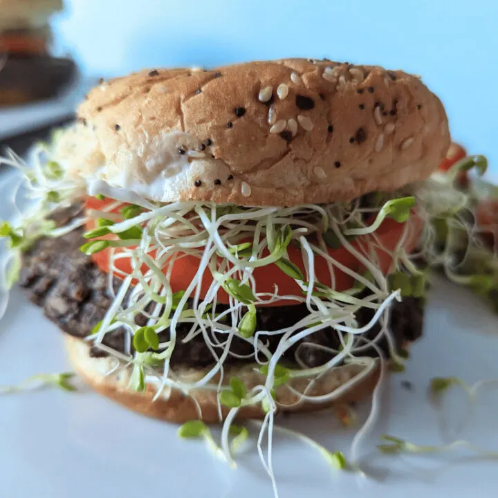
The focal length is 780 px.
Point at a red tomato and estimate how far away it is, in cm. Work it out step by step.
Position in the image: (272, 270)
Edges: (103, 270), (416, 245)
Size in the image = √((416 - 103)² + (270 - 245)²) = 314 px
True size ≈ 8.2 cm
Distance from the camera = focal length × true size / size in the image = 780 × 8.2 / 314 = 20.4 cm
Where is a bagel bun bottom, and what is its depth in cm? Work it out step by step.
Position in the image: (208, 398)
Edges: (75, 370), (371, 392)
Size in the image = √((371 - 75)² + (392 - 370)²) = 297 px
True size ≈ 8.1 cm
Distance from the camera = focal length × true size / size in the image = 780 × 8.1 / 297 = 21.3 cm
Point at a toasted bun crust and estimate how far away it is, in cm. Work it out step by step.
Position in the image: (260, 133)
Edges: (63, 139), (445, 128)
Size in the image = √((445 - 63)² + (139 - 128)²) = 382 px
True size ≈ 9.2 cm
Distance from the camera = focal length × true size / size in the image = 780 × 9.2 / 382 = 18.8 cm
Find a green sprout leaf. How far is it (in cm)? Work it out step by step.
Position in the image: (470, 164)
Edges: (449, 170), (487, 162)
Size in the image = √((487 - 449)² + (170 - 162)²) = 39 px
True size ≈ 1.3 cm
Distance from the camera = focal length × true size / size in the image = 780 × 1.3 / 39 = 26.0 cm
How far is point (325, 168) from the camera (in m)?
0.188
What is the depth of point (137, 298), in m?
0.204
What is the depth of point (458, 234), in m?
0.293
